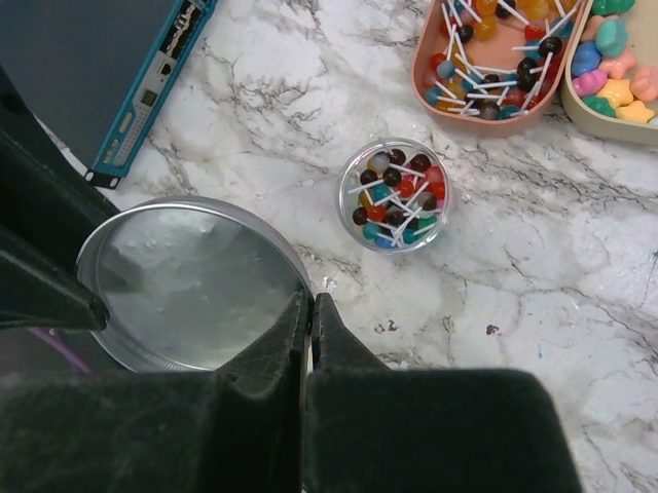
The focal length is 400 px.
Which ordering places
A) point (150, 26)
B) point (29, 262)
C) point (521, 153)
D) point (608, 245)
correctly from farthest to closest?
point (150, 26) > point (521, 153) > point (608, 245) > point (29, 262)

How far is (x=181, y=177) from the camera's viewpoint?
441 millimetres

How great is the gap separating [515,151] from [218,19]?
33.7 cm

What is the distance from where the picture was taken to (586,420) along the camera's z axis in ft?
0.933

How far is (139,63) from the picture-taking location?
0.416 meters

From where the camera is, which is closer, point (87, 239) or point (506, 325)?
point (87, 239)

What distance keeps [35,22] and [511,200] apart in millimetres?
582

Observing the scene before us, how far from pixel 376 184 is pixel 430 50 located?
0.119 meters

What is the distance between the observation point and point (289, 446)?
0.214ft

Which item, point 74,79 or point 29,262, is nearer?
point 29,262

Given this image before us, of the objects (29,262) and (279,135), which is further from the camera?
(279,135)

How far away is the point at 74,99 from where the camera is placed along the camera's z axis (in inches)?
17.87

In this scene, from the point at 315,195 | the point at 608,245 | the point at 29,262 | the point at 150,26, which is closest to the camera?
the point at 29,262

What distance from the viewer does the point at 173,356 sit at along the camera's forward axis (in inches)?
6.82

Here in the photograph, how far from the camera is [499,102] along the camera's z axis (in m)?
0.282

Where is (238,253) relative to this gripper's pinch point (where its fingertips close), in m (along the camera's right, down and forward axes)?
(-0.029, -0.018, 0.001)

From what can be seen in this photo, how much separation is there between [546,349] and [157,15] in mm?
473

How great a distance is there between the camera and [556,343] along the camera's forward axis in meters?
0.294

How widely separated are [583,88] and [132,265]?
0.299 meters

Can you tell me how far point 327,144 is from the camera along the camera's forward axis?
373 millimetres

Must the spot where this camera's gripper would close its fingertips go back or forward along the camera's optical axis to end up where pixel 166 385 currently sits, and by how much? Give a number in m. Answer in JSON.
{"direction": "back", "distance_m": 0.115}

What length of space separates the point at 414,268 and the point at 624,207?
6.10 inches

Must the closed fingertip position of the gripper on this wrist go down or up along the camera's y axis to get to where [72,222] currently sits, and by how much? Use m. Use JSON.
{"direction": "up", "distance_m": 0.029}

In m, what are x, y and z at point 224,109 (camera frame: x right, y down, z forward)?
(-0.113, -0.147, 0.421)

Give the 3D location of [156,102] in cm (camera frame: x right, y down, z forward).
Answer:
(-19.8, -16.6, 45.1)

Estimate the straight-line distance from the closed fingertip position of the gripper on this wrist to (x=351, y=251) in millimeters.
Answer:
213

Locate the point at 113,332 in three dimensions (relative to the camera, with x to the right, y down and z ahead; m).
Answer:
(-0.090, 0.034, 0.164)
